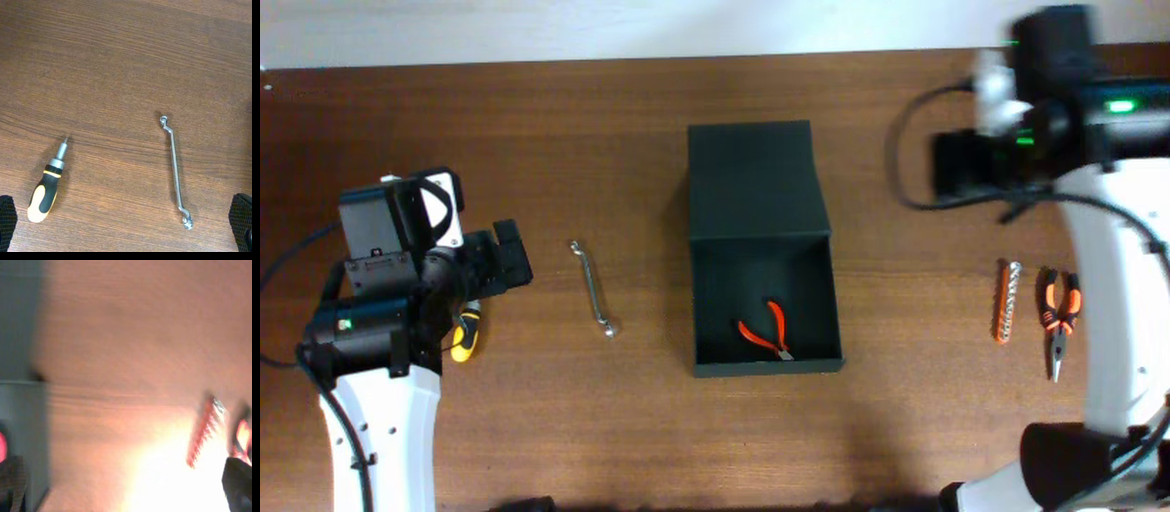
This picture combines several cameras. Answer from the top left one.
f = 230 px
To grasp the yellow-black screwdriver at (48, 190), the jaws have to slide left.
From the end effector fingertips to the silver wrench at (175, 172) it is 25 cm.
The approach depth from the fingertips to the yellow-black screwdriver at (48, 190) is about 16 cm.
